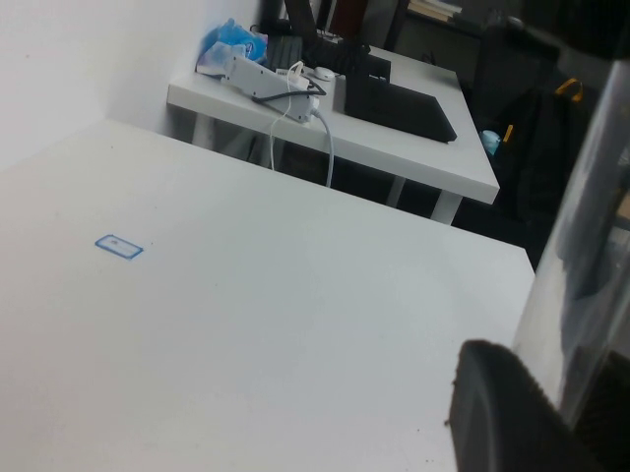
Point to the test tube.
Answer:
[582, 246]

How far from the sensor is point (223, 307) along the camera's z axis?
459 millimetres

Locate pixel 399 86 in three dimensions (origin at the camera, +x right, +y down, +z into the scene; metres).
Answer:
(0.172, -0.326, 1.258)

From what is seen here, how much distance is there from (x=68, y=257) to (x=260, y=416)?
0.634 ft

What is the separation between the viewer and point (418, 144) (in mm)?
952

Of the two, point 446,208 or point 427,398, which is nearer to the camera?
point 427,398

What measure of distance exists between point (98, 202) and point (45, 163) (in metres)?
0.074

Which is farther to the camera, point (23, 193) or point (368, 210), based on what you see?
point (368, 210)

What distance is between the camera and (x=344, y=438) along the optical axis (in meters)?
0.386

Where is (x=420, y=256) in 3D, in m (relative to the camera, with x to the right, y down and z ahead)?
(0.109, 0.016, 0.629)

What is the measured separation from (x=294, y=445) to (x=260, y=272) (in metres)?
0.179

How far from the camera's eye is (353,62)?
1271 mm

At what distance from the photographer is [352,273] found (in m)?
0.559

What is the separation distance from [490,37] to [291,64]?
0.560 metres

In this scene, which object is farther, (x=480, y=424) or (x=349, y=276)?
(x=349, y=276)

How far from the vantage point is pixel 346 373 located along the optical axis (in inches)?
17.36

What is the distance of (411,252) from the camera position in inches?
24.85

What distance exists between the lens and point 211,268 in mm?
495
